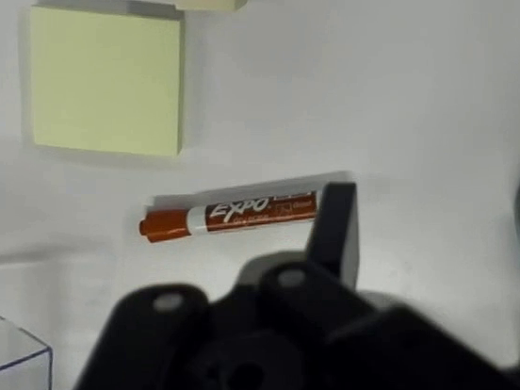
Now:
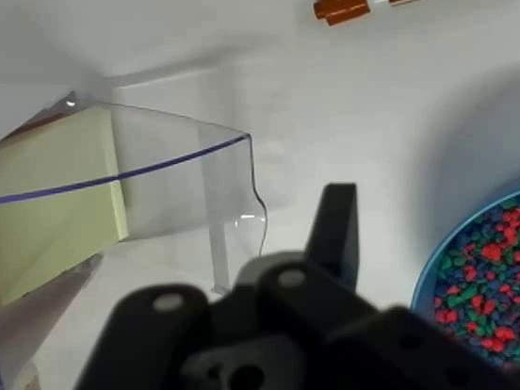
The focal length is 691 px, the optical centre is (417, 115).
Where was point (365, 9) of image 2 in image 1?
[186, 233]
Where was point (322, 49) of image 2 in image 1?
[145, 259]
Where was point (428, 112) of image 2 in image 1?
hidden
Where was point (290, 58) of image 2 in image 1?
[116, 263]
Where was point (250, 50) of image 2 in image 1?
[78, 251]
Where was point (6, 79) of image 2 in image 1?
out of view
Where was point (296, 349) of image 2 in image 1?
on the gripper
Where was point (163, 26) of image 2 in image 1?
out of view
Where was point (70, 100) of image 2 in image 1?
out of view
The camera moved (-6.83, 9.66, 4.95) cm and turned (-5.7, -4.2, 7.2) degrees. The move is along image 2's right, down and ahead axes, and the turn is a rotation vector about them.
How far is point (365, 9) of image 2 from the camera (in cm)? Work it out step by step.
Match in image 1: (186, 233)
Lens distortion: small
With the camera's turn undone = (186, 233) rotated by (5.7, 4.2, -7.2) degrees = (255, 185)
Disparity in y = 185 - 9 = 176 px
Pixels from centre = 185 - 115 = 70 px
Depth = (focal length * move down - pixels from centre * move ahead) / disparity = (691 * 9.66 - 70 * 4.95) / 176 = (6675.06 - 346.5) / 176 = 6328.56 / 176 = 36.0 cm
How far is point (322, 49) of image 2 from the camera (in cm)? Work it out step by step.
Match in image 1: (145, 259)
Lens distortion: small
With the camera's turn undone = (145, 259) rotated by (5.7, 4.2, -7.2) degrees = (221, 214)
Disparity in y = 214 - 49 = 165 px
Pixels from centre = 214 - 115 = 99 px
Depth = (focal length * move down - pixels from centre * move ahead) / disparity = (691 * 9.66 - 99 * 4.95) / 165 = (6675.06 - 490.05) / 165 = 6185.01 / 165 = 37.5 cm
